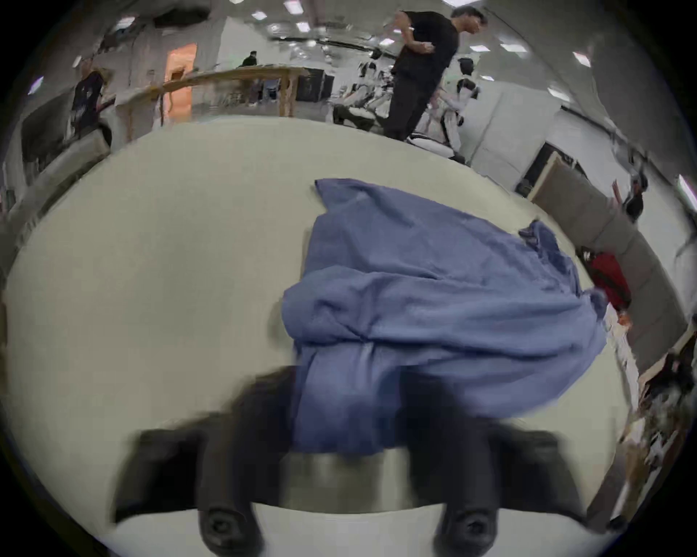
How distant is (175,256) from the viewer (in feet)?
0.437

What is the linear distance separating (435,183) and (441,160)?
1.306 feet

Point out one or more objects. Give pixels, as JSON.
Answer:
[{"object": "shirt", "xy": [434, 301]}]

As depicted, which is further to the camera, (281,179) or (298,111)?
(298,111)

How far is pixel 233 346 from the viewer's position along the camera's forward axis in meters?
0.106

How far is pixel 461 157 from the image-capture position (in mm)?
1873

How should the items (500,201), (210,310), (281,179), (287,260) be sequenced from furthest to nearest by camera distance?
(500,201), (281,179), (287,260), (210,310)

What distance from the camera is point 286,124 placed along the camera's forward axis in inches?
21.05

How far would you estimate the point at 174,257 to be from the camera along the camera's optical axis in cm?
13.3

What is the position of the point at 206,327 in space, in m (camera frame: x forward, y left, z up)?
(0.107, 0.089, -0.031)

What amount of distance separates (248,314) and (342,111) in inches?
141.15

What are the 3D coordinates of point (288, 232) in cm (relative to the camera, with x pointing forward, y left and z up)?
(18.0, 5.5, 4.2)

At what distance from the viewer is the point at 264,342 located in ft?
0.369

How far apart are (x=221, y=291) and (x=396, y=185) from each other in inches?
11.94

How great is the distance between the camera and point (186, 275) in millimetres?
126

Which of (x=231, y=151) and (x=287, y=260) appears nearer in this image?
(x=287, y=260)

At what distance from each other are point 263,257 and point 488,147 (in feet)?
11.274

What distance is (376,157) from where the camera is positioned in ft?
1.344
